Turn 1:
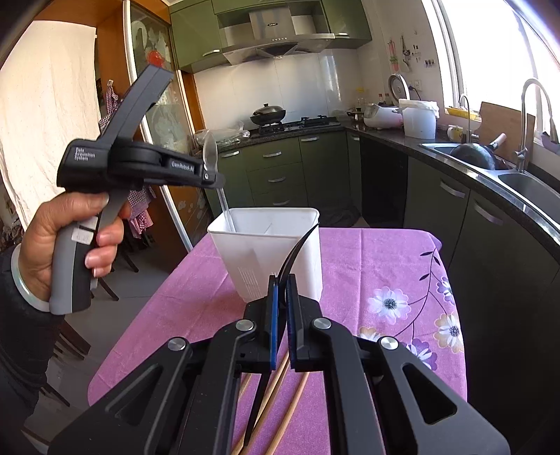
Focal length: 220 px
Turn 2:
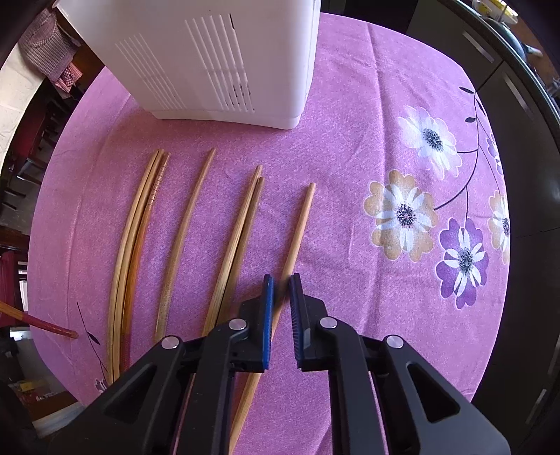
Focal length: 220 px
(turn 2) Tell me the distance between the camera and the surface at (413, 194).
It's about 13.4 centimeters away.
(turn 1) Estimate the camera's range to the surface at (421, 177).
The camera is 74.5 centimeters from the surface at (421, 177).
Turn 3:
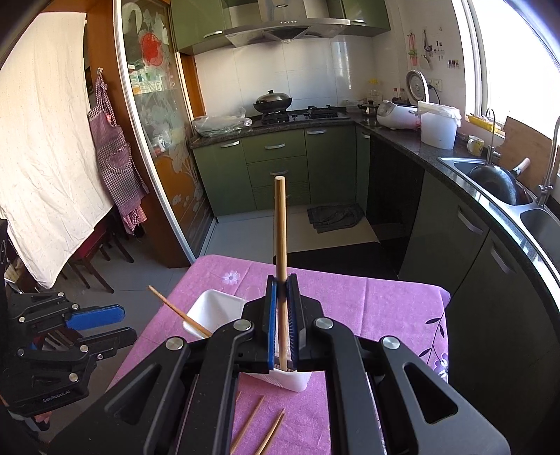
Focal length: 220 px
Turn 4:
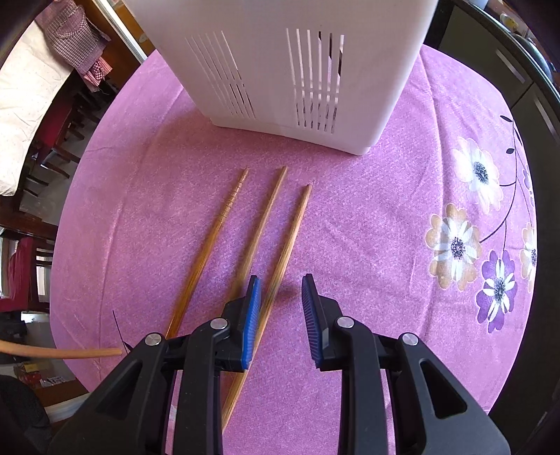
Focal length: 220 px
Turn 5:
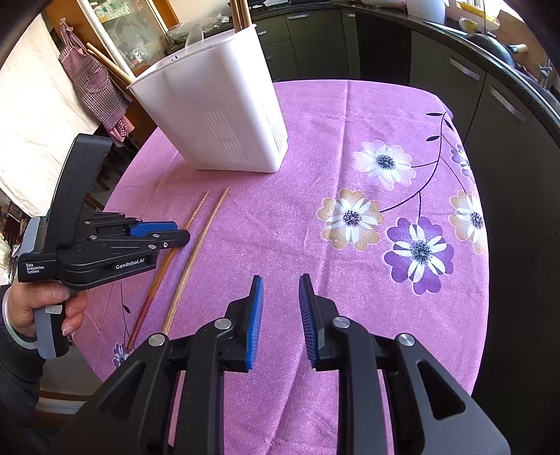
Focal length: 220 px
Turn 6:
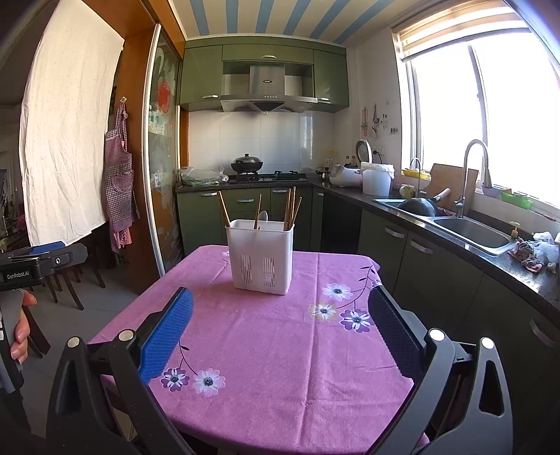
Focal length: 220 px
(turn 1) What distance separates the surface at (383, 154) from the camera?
Depth: 105.2 centimeters.
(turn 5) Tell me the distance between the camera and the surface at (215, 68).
Roughly 12.1 centimeters from the viewpoint.
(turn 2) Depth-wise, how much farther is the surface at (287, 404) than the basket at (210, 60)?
The gap is 3.2 centimeters.
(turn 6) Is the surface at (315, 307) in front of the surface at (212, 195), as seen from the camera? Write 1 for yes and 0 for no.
1
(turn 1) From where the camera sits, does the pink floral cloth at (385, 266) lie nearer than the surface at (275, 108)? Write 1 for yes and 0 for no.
1
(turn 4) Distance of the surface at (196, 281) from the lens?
About 14.0 centimeters from the camera.
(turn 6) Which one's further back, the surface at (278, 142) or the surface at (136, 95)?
The surface at (278, 142) sits farther back.
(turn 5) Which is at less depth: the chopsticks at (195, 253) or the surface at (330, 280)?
The surface at (330, 280) is nearer.
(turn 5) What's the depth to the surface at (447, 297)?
Depth: 13.6 centimeters.
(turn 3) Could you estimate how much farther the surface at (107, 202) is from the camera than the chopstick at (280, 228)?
I'd say 88.2 centimeters.
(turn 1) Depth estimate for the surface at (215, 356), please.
Approximately 6.4 centimeters.
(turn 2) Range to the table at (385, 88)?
Its depth is about 15.1 centimeters.
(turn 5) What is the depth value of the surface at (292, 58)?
124.1 centimeters from the camera.
